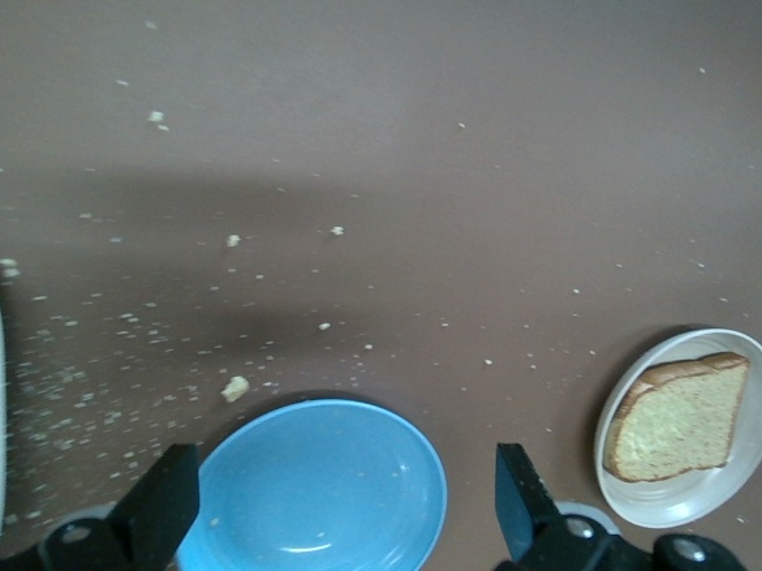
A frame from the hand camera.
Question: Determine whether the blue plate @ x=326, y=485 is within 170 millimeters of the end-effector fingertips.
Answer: no

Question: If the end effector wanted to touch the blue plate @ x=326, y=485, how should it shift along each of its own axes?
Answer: 32 millimeters left, then 126 millimeters down, then 209 millimeters forward

